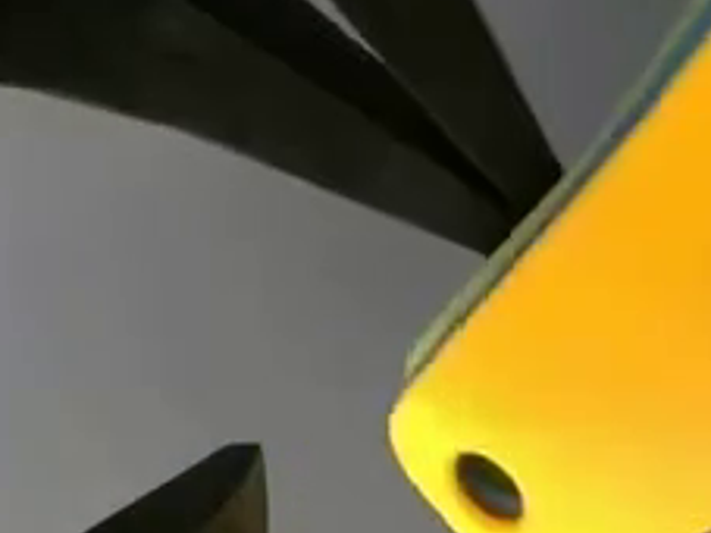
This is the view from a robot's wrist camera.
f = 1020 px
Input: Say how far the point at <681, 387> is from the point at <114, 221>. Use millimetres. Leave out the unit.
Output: 140
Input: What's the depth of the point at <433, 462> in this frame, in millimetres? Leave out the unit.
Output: 118
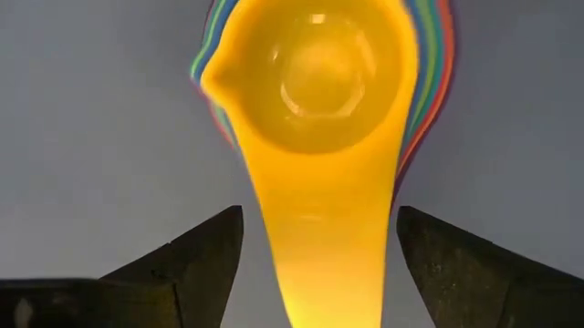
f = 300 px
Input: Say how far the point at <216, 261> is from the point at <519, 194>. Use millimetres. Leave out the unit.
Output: 143
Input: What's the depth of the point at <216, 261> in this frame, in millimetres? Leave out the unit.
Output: 79
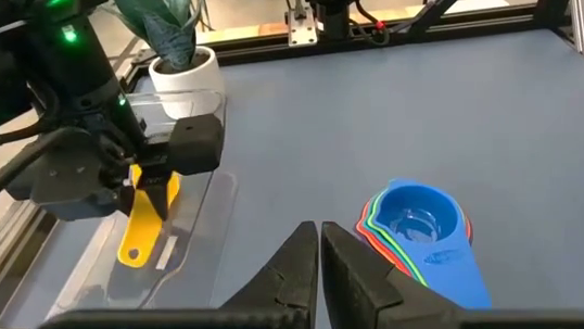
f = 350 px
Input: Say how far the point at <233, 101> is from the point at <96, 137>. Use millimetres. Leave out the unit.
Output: 294
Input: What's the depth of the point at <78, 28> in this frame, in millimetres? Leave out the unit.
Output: 235
